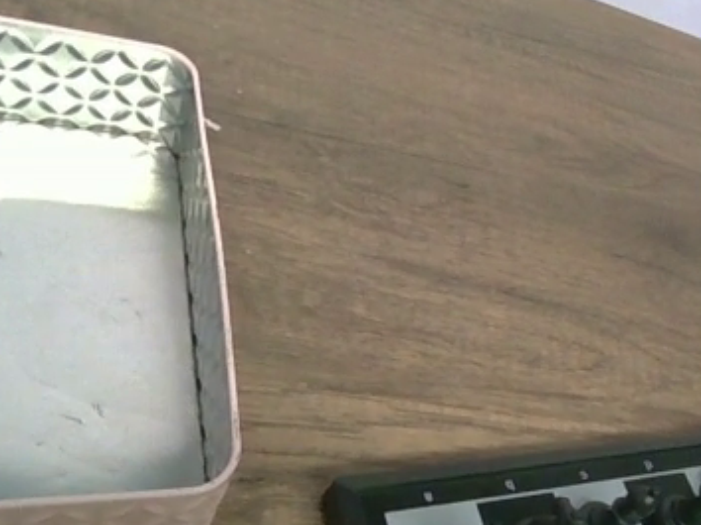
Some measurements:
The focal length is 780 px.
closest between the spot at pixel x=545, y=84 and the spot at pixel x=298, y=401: spot at pixel x=298, y=401
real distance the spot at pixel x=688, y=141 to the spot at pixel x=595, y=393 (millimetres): 237
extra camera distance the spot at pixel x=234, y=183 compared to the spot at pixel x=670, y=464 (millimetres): 45
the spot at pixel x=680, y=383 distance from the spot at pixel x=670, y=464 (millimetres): 65
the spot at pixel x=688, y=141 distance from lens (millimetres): 481
